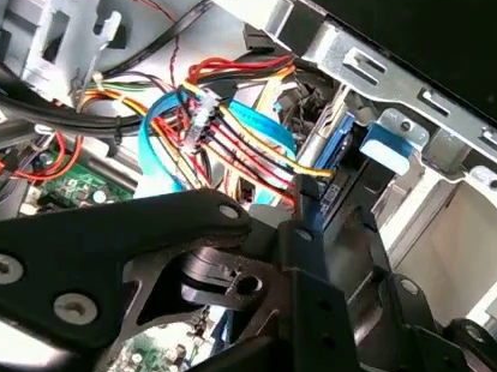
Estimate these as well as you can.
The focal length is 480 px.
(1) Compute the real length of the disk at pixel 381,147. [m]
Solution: Around 0.016 m long.
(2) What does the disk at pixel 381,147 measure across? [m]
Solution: Probably around 0.010 m.
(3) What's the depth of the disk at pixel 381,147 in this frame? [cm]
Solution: Close to 15.3 cm.
